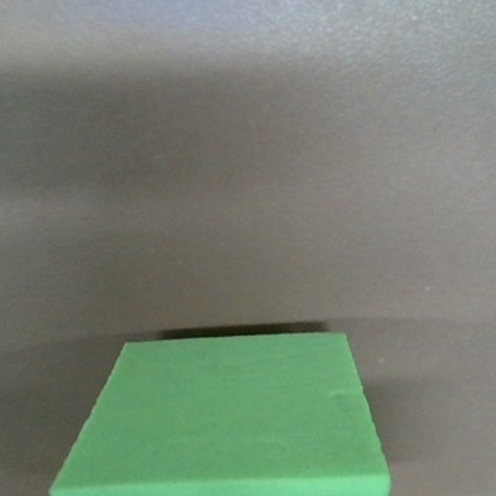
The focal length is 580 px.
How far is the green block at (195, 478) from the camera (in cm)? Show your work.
True span ~ 5.9 cm
Edges: (57, 478), (388, 478)
Span in pixels = 388 - 57 = 331 px
Depth = focal length * true span / span in pixels = 580 * 5.9 / 331 = 10.3 cm
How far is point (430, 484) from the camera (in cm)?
18.7
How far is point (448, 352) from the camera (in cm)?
17.0
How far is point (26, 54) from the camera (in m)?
0.137
